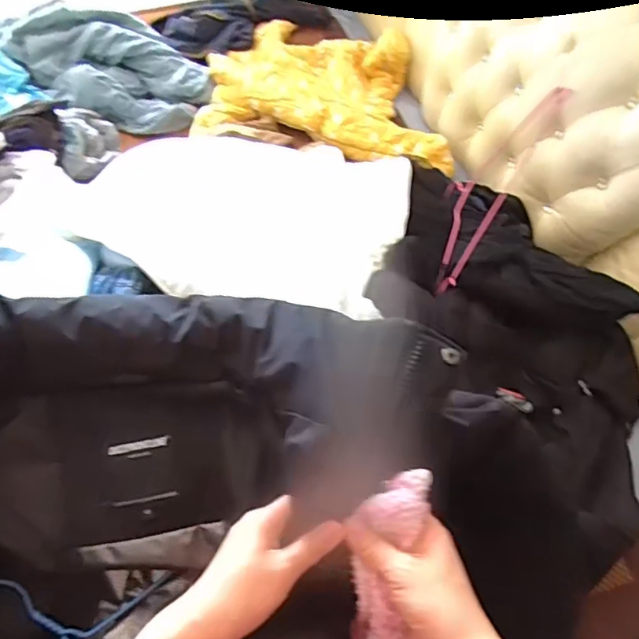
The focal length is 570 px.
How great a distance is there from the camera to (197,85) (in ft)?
4.298

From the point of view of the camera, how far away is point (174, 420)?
0.492m

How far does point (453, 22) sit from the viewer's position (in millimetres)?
1152

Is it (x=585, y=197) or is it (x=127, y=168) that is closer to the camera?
(x=585, y=197)

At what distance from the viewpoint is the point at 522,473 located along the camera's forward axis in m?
0.581

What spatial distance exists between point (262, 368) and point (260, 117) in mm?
982

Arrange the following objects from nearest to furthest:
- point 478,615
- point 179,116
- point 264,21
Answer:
point 478,615
point 179,116
point 264,21

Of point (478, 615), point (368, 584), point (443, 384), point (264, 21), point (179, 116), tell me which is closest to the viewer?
point (478, 615)

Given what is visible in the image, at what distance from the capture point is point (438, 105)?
1252mm

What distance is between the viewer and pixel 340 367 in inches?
17.60

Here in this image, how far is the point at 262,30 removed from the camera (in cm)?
141.0

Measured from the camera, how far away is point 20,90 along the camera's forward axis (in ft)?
3.949

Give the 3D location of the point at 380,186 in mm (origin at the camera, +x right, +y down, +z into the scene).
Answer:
(115, -253, 1072)

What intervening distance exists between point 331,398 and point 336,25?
1313mm

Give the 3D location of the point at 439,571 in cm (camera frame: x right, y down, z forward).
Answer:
(7.8, 16.3, 36.6)

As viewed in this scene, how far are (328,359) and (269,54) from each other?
3.751ft

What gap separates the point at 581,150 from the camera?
0.937 meters

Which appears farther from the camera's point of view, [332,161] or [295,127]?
[295,127]

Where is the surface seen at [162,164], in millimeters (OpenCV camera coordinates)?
(-314, -310, 1130)

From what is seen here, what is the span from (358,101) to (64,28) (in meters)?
0.667

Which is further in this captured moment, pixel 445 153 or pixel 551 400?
pixel 445 153

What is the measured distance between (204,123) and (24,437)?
88.7 centimetres

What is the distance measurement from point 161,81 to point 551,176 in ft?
2.860
